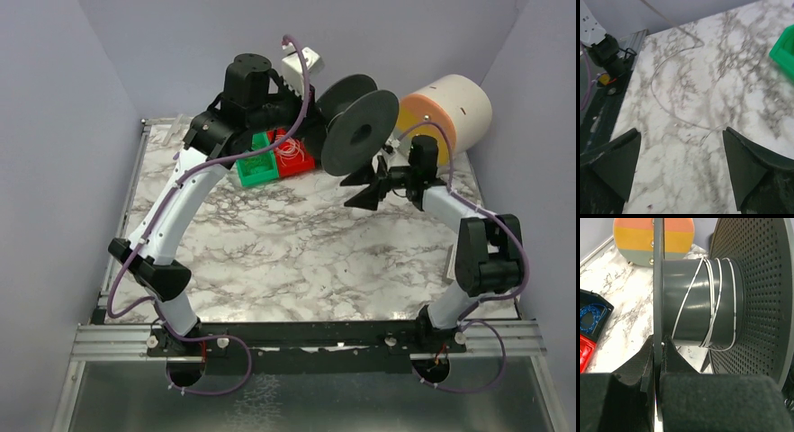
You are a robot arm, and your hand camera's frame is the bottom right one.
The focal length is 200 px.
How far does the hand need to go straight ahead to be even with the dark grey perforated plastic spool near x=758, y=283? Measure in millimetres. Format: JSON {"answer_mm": 20}
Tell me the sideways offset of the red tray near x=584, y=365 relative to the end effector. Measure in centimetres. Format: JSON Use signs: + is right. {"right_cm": -21.3}
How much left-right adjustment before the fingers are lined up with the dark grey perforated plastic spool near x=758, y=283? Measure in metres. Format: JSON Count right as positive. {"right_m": 0.067}
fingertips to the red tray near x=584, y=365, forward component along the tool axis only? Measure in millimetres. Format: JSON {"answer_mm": 140}
